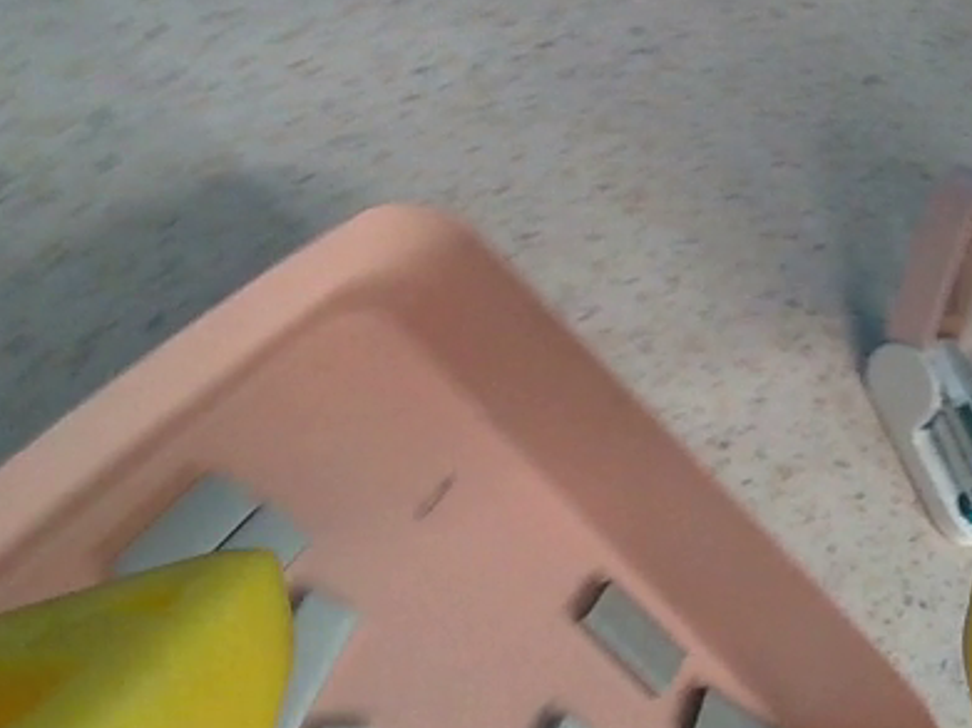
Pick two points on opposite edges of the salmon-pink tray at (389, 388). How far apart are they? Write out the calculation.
Real span ≈ 18.4 cm
Edge pixels: (80, 408), (933, 723)
Span in the image = sqrt((933 - 80)^2 + (723 - 408)^2) = 909 px
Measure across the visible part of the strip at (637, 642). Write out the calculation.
Real span ≈ 2.6 cm
Edge pixels: (594, 599), (671, 676)
Span in the image = sqrt((671 - 594)^2 + (676 - 599)^2) = 109 px
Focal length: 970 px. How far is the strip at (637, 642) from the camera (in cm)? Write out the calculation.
Distance = focal length * real span / span in the image = 970 * 2.6 / 109 = 23.1 cm
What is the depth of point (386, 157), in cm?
25.9
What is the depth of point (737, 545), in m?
0.22
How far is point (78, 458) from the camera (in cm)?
17.0
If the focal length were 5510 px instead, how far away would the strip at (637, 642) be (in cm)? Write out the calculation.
Distance = focal length * real span / span in the image = 5510 * 2.6 / 109 = 131.4 cm
